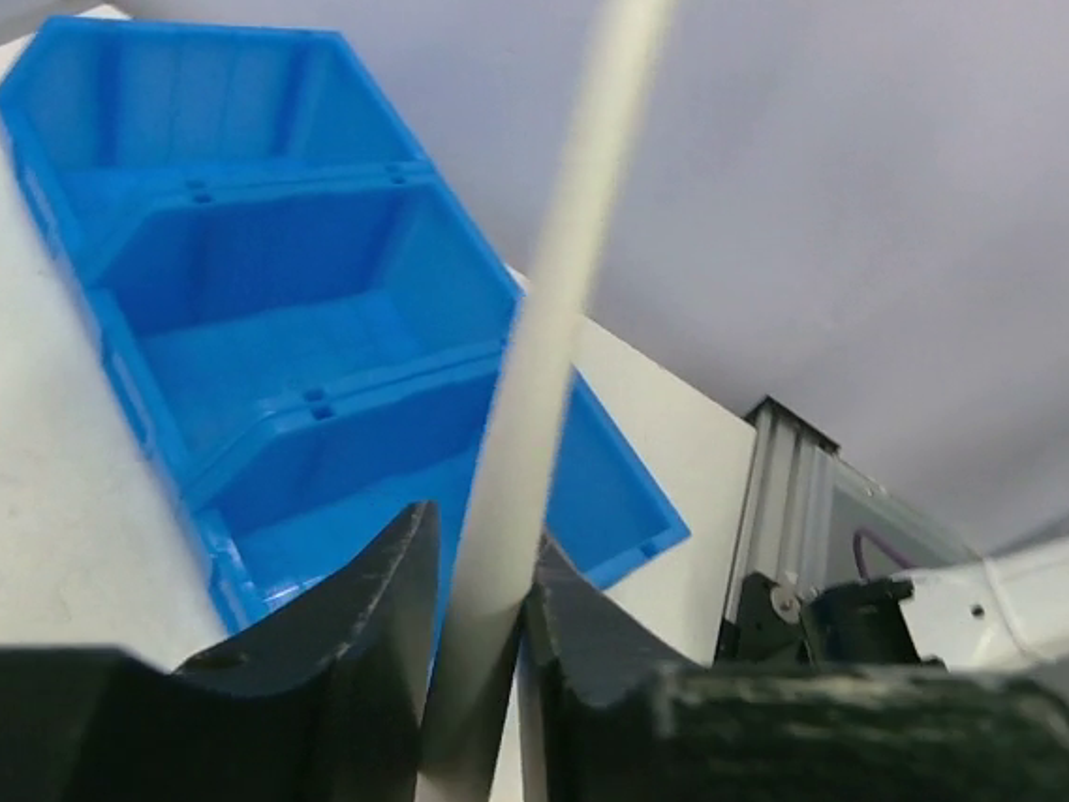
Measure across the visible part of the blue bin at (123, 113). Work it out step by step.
True size ≈ 24.3 cm
Edges: (12, 159), (357, 60)
Apparent size = √((357 - 12)² + (159 - 60)²) = 359 px
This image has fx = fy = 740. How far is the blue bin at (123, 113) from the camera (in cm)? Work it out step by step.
Depth = focal length × true size / apparent size = 740 × 24.3 / 359 = 50.1 cm
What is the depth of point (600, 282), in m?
0.699
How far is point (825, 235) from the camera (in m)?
0.596
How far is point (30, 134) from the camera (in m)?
0.459
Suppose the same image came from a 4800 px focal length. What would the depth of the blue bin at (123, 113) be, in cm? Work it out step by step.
Depth = focal length × true size / apparent size = 4800 × 24.3 / 359 = 324.9 cm
